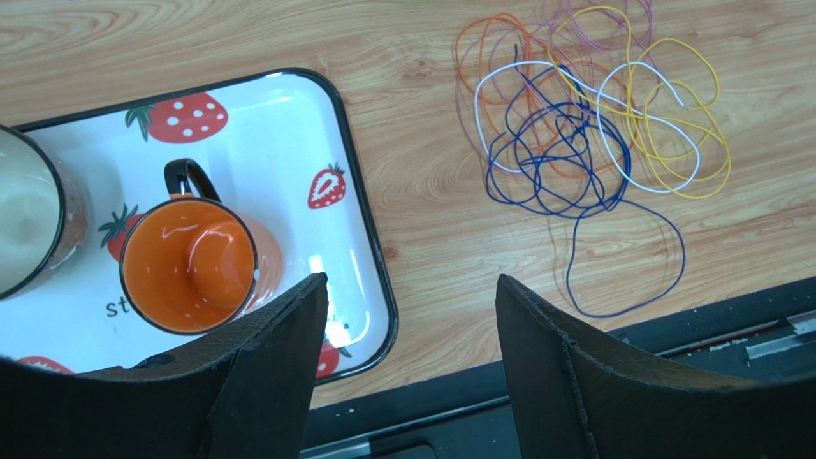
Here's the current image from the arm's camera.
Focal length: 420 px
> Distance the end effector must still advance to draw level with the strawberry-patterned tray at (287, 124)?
~222 millimeters
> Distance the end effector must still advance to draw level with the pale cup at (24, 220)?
~135 millimeters
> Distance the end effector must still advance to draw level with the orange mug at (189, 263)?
~114 millimeters
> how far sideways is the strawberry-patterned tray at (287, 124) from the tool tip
left by 112 millimeters
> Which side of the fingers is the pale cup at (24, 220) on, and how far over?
left by 314 millimeters
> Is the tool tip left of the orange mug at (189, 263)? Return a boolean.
false
